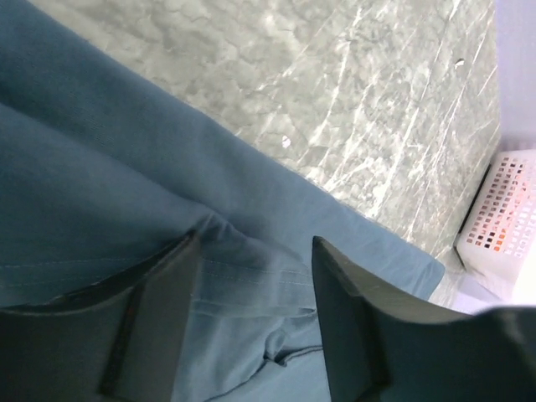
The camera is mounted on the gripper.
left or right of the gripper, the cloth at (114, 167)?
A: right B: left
B
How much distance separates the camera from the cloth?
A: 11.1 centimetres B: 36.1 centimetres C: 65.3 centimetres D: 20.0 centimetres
A
